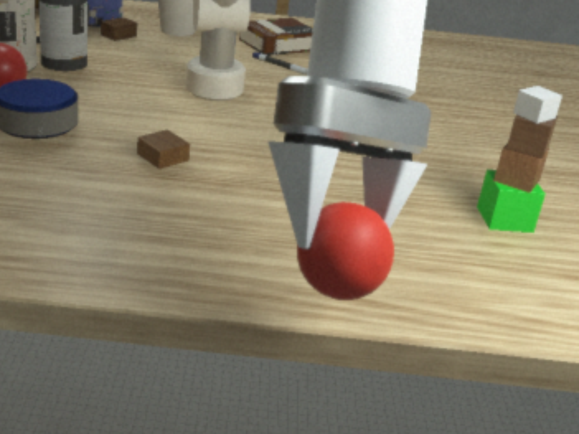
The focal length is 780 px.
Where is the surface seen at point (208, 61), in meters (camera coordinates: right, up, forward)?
(-0.093, 0.179, 0.886)

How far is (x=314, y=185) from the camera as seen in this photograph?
44.7 centimetres

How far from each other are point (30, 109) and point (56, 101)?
0.097ft

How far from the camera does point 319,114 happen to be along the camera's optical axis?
1.430 feet

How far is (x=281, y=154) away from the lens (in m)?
0.453

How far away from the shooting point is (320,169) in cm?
44.6

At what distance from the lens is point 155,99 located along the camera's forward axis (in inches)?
34.64

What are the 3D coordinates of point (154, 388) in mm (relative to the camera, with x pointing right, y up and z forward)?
(-311, -392, 1789)

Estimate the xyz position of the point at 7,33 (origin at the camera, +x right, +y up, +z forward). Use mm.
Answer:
(-323, 210, 861)

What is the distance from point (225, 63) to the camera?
88.8 centimetres

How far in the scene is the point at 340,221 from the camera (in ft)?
1.520

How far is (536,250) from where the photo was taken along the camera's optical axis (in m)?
0.686

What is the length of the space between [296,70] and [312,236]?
578mm

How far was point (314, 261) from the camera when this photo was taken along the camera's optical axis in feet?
1.526
